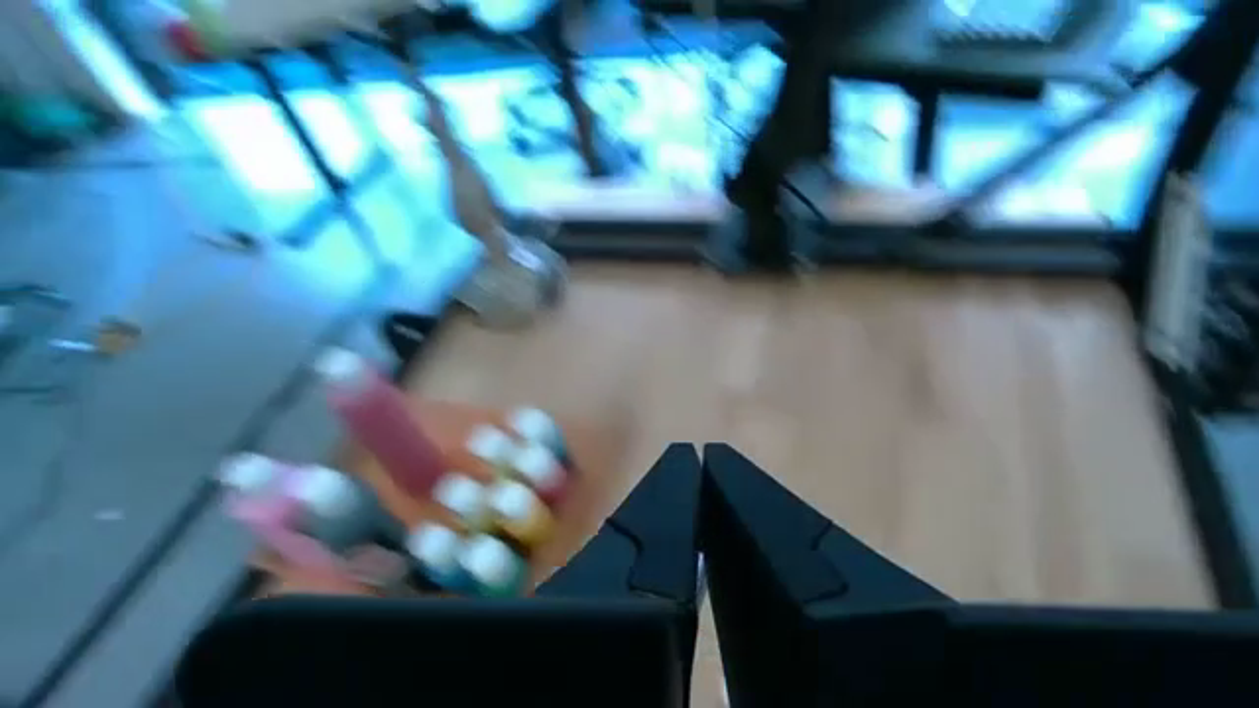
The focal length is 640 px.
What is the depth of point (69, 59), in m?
3.900
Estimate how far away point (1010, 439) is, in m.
0.527
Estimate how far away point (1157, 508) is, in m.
0.465
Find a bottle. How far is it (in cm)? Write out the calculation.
Position in the image: (368, 402)
Edge pixels: (358, 441), (403, 401)
Apparent size = √((403 − 358)² + (441 − 401)²) = 60 px
Physical size ≈ 5.0 cm
Distance from the camera = focal length × physical size / apparent size = 640 × 5.0 / 60 = 53.3 cm
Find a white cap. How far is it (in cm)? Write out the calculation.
Position in the image: (429, 539)
Edge pixels: (409, 540), (456, 552)
Apparent size = √((456 − 409)² + (552 − 540)²) = 49 px
Physical size ≈ 3.6 cm
Distance from the camera = focal length × physical size / apparent size = 640 × 3.6 / 49 = 47.0 cm
